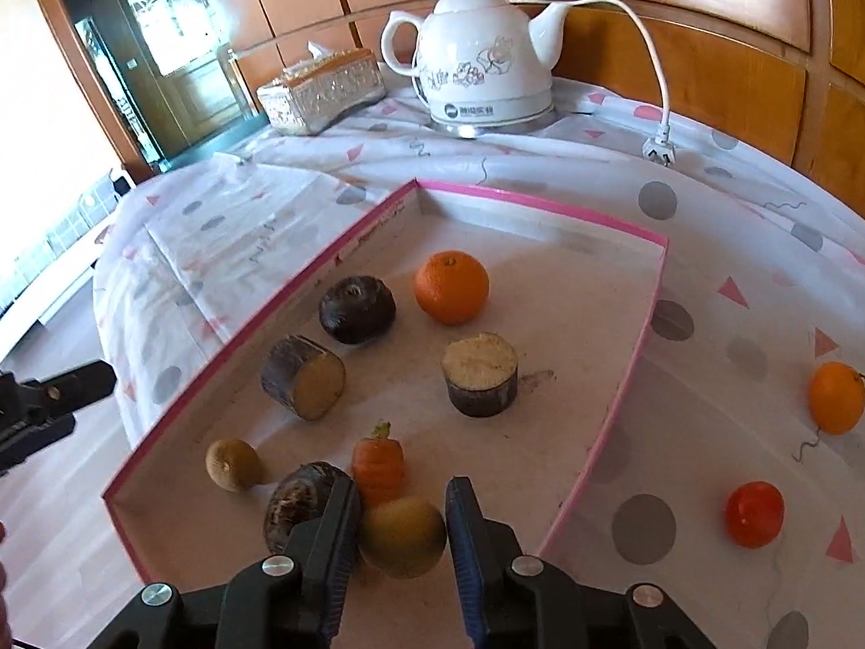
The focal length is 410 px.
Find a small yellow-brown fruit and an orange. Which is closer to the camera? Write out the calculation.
Small yellow-brown fruit: pixel (404, 531), depth ≈ 10.5 cm
Orange: pixel (451, 284), depth ≈ 19.9 cm
Compare the depths: 10.5 < 19.9
Closer to the camera: small yellow-brown fruit
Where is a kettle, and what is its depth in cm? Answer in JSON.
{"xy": [484, 61], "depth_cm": 30.8}
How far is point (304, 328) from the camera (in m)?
0.25
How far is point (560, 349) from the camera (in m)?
0.20
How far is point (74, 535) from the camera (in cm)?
84.6
